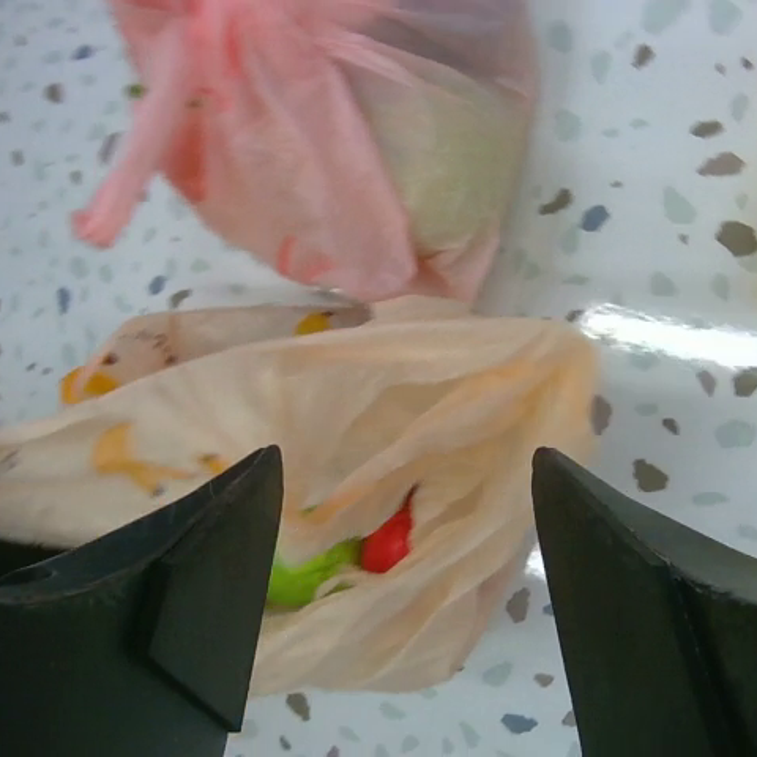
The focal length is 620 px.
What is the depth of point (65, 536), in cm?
28.9
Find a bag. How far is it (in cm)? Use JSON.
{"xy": [341, 134], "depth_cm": 26.9}
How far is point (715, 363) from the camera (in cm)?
30.9
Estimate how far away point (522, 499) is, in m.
0.242
